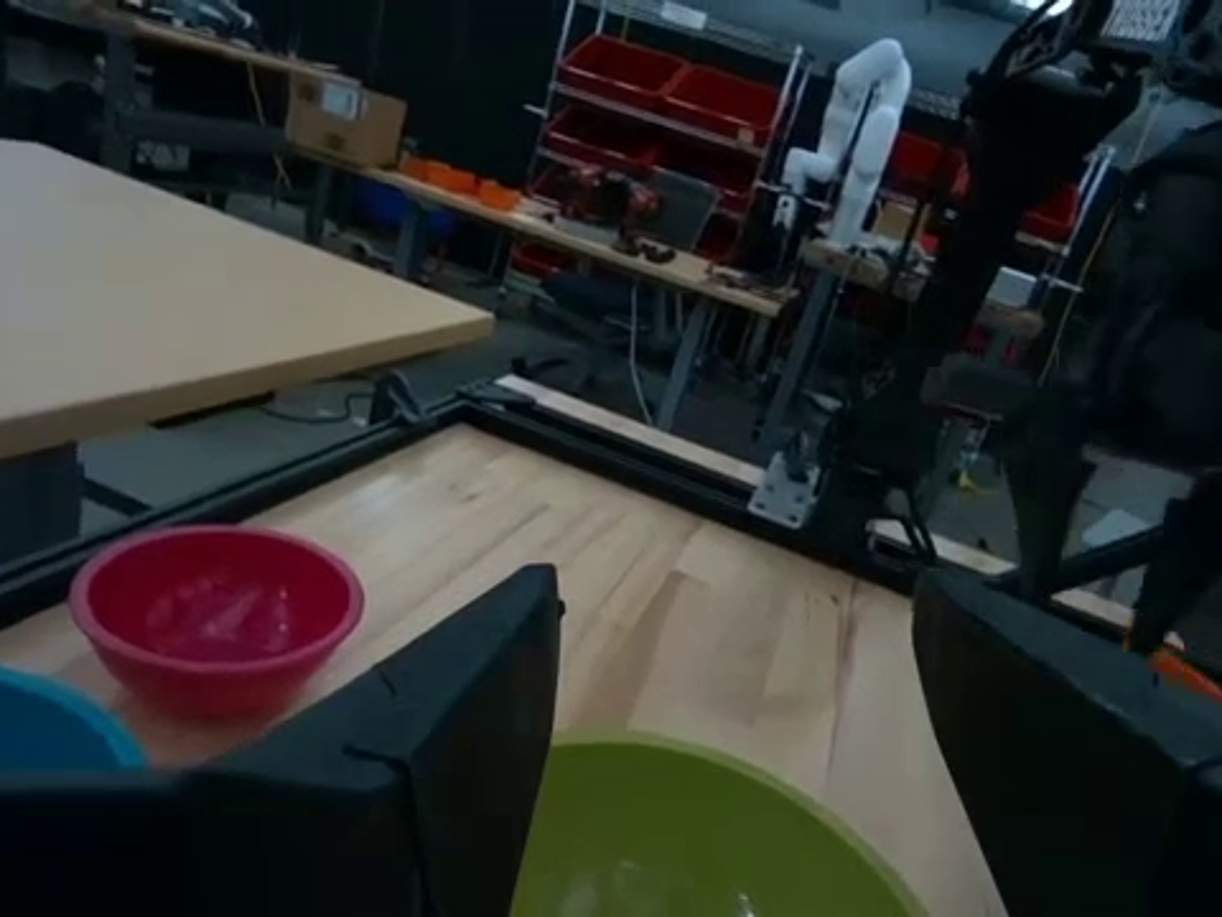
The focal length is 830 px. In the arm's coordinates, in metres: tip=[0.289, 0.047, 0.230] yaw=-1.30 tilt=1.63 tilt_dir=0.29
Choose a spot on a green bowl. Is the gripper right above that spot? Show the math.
Green bowl: at (670, 831)
Spot straight below the gripper: below the image
Offset right in the image: about 0.040 m
Offset up in the image: about 0.166 m
Image right, in the arm's axes = (cos(yaw), sin(yaw)) = (cos(-1.30), sin(-1.30)) = (0.267, -0.964)
Image up, in the arm's axes = (-sin(yaw), cos(yaw)) = (0.964, 0.267)
Move = offset right * image right + offset up * image up = 0.040 * (0.267, -0.964) + 0.166 * (0.964, 0.267) = (0.171, 0.006) m
New position = tip + move = (0.289, 0.047) + (0.171, 0.006) = (0.460, 0.053) m
Distance to move = sqrt(0.171^2 + 0.006^2) = 0.171 m
Lined up (within 0.02 m)? 0.171 >= 0.02, so no
